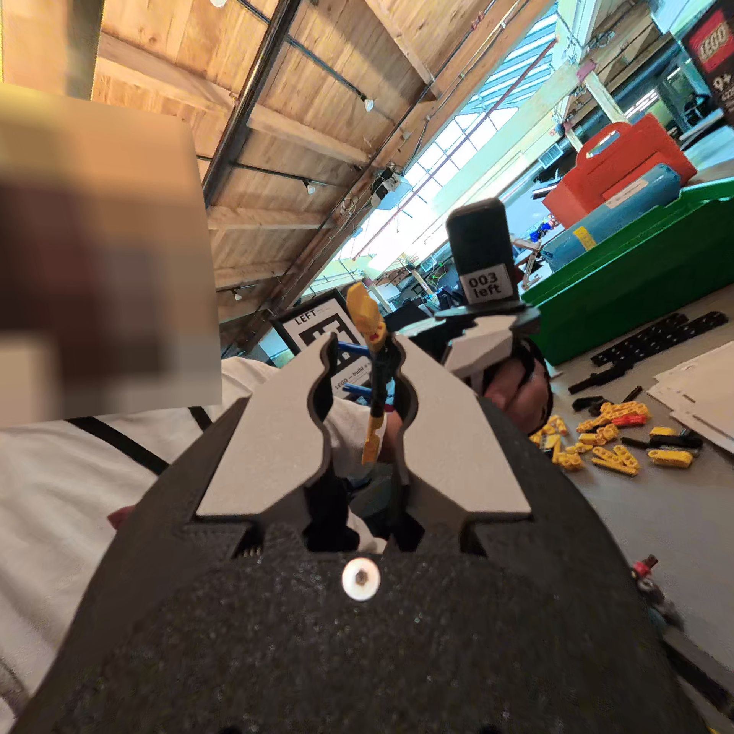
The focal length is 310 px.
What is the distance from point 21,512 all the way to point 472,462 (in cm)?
36.5

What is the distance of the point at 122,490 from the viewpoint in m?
0.293

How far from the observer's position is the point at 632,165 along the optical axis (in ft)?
3.435

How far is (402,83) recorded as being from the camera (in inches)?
160.10

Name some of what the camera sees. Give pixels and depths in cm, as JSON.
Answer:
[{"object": "green bin", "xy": [635, 302], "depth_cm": 41.8}]

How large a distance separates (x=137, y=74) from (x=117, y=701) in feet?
9.891

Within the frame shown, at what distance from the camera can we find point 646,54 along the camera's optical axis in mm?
4685

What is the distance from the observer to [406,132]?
15.563 ft

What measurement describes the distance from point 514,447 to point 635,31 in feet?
26.183

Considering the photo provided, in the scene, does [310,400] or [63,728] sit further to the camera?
[310,400]

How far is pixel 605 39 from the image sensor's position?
483.0 cm

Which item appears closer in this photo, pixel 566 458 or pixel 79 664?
pixel 79 664

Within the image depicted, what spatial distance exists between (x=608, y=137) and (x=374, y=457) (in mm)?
1524

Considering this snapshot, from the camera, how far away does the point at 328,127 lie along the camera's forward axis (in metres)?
3.902

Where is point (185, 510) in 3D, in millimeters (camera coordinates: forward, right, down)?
(64, -38, 30)

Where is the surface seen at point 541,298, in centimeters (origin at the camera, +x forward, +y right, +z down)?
(63.3, 36.0, -14.1)

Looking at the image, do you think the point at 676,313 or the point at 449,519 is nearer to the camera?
the point at 449,519

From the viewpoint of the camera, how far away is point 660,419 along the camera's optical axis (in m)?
0.270
